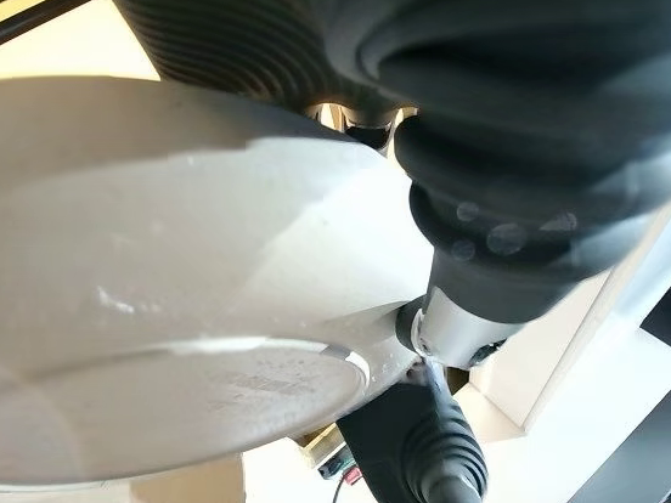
Q: how far away is pixel column 41, row 266 from the camera in this shot
A rough figure will do. Spell it out.
A: Seven centimetres.
Q: Taking pixel column 225, row 41 as the closer one, how much farther is pixel column 404, row 288? A rough figure will do. Spell it out.
A: Four centimetres.
Q: distance camera pixel column 323, row 192
A rough figure will do. Spell it out.
A: Nine centimetres.
Q: Who's farther from the camera here, pixel column 469, row 365 or pixel column 551, row 286?
A: Pixel column 469, row 365.
Q: Please tell me the depth of pixel column 225, row 47 as seen from the camera. A rough figure will do. Spell it out.
A: Seven centimetres.
